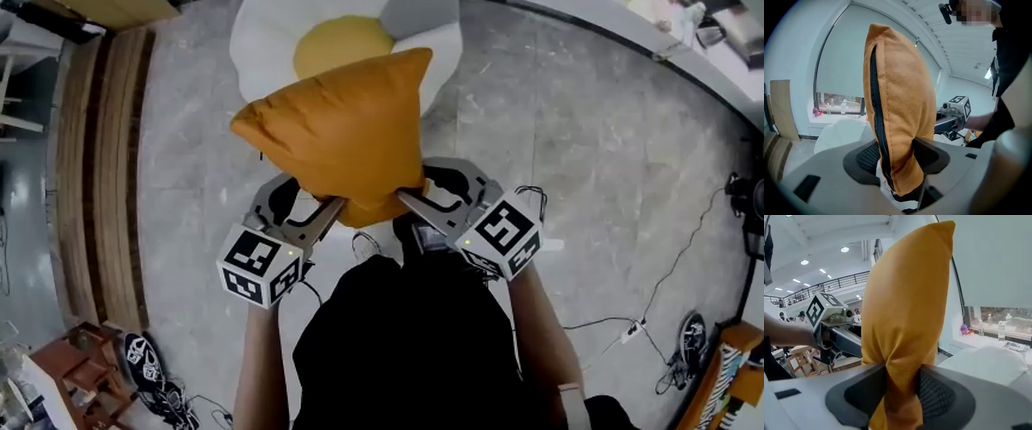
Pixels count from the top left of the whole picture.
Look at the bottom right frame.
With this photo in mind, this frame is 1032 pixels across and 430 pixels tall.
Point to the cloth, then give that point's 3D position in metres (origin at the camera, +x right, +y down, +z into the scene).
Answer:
(905,320), at (0.007, -0.002, 0.094)

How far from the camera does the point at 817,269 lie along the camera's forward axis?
4819 mm

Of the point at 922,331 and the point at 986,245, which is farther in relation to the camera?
the point at 986,245

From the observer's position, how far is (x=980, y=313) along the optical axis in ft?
4.02

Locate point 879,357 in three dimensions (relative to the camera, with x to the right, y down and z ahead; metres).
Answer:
(-0.020, 0.038, 0.108)

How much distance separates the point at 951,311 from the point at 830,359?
1.38 metres

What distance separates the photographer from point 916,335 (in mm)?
94

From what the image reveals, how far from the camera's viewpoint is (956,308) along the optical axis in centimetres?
126.7

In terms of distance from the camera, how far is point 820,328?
0.19 metres

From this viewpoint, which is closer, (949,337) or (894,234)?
(949,337)

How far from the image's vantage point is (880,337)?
10.4cm

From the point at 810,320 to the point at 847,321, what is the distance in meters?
0.09

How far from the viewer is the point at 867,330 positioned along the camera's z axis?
0.11 meters

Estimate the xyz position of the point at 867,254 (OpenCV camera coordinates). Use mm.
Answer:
(-2013, -4265, 5527)

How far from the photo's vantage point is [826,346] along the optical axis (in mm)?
205

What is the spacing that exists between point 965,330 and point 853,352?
1502 millimetres

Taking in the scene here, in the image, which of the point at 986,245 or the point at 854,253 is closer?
the point at 986,245

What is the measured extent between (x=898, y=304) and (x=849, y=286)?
24.444 feet
